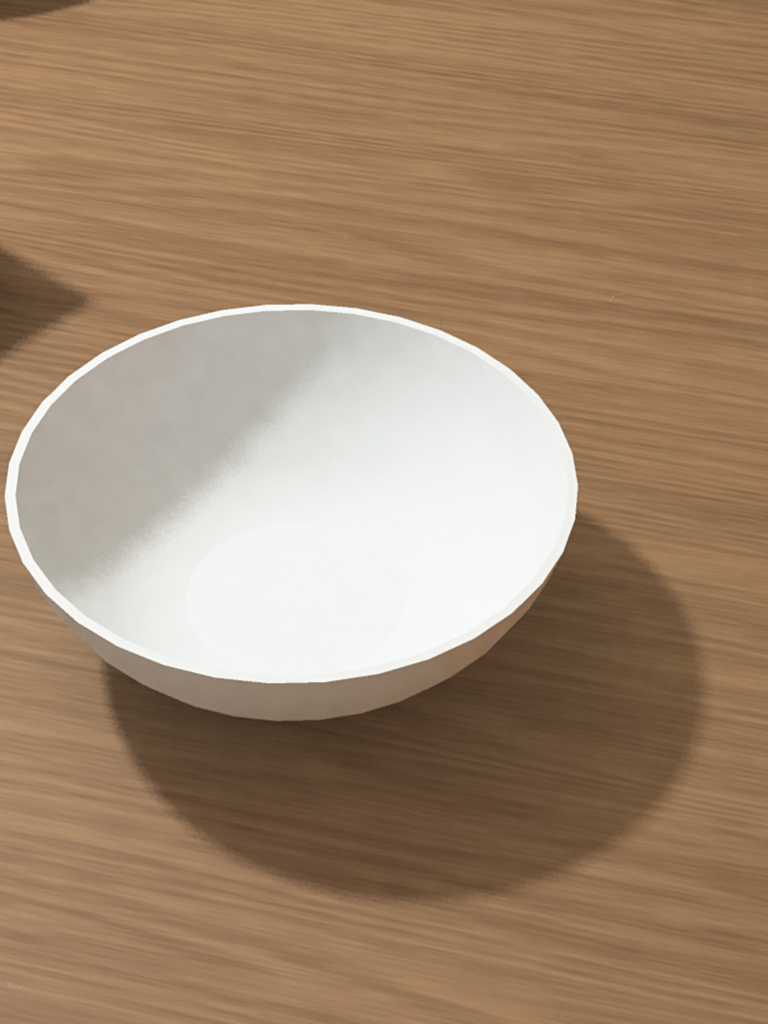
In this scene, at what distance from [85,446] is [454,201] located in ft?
0.784

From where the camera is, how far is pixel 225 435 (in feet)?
2.285

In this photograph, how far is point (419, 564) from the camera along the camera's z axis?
67.4 cm

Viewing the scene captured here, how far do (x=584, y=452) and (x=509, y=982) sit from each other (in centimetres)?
22.5

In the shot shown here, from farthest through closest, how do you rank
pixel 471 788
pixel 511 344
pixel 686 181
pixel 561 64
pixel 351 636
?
1. pixel 561 64
2. pixel 686 181
3. pixel 511 344
4. pixel 351 636
5. pixel 471 788

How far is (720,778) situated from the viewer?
2.019 ft

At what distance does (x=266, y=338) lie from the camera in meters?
0.694

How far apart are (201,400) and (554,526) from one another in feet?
0.450

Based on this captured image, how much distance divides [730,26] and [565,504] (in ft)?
1.347

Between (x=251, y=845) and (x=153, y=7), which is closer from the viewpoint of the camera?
(x=251, y=845)

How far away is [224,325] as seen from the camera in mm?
689

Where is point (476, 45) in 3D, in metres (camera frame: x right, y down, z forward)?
(0.042, -0.211, 0.934)

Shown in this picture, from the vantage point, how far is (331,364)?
0.697 meters

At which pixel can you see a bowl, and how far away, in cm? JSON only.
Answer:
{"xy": [291, 507], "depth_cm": 69.4}

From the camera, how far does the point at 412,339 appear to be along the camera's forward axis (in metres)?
0.686

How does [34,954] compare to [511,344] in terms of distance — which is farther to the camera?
[511,344]

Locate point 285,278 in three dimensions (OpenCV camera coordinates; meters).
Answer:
(-0.038, -0.090, 0.799)

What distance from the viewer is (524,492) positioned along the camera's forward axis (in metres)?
0.658
